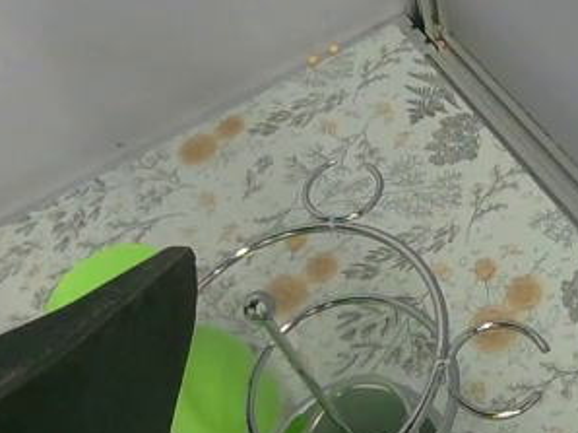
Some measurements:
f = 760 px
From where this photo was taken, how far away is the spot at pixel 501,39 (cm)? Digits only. 73.6
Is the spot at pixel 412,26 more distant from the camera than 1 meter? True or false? false
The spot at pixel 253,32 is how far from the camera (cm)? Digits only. 78.5
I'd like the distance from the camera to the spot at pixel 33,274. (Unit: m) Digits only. 0.758
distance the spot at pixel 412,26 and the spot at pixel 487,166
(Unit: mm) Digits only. 225
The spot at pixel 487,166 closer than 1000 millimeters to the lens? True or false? true
